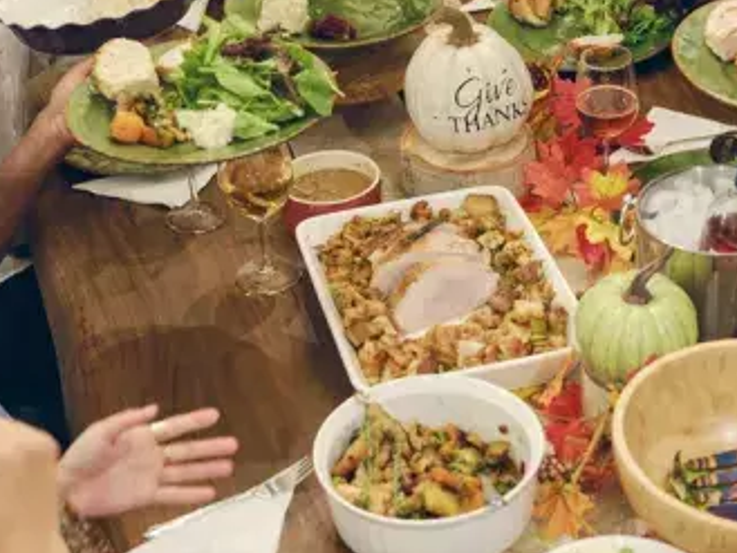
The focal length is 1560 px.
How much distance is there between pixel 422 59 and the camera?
6.27ft

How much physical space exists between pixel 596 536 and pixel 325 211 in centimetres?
62

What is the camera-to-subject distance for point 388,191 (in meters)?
2.03

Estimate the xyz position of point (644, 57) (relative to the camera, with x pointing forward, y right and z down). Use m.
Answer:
(2.23, 0.40, -0.32)

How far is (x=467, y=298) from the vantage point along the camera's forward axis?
175 centimetres

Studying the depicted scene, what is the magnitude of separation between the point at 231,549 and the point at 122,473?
0.47 ft

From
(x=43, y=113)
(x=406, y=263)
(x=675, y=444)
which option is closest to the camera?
(x=675, y=444)

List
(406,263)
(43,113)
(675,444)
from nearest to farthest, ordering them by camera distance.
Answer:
(675,444) → (406,263) → (43,113)

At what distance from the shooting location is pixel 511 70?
192 cm

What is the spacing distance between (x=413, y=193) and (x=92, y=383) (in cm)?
49

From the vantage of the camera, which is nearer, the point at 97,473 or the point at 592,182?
the point at 97,473

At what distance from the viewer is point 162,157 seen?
1.93 meters

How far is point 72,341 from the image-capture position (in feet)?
6.12

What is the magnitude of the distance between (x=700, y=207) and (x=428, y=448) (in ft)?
1.43

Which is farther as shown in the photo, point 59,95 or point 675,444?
point 59,95

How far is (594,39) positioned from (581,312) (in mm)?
731

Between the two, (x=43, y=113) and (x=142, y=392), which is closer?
(x=142, y=392)

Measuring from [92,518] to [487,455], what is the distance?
1.32ft

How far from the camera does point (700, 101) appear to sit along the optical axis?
2.18 metres

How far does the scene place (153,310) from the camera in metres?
1.89

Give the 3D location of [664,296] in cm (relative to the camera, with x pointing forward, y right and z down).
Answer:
(154, 29, 2)

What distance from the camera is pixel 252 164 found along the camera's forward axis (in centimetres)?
183

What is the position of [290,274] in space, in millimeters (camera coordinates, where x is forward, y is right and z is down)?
(1903, -95, -3)
